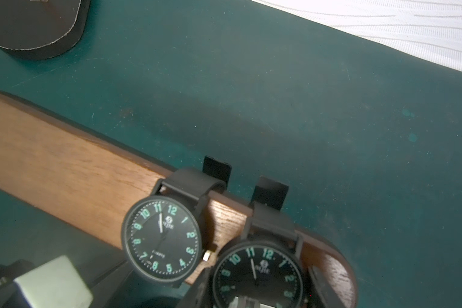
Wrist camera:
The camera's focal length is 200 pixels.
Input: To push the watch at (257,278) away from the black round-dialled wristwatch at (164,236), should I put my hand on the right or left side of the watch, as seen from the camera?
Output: left
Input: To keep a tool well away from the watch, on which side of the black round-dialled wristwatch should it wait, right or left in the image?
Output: left
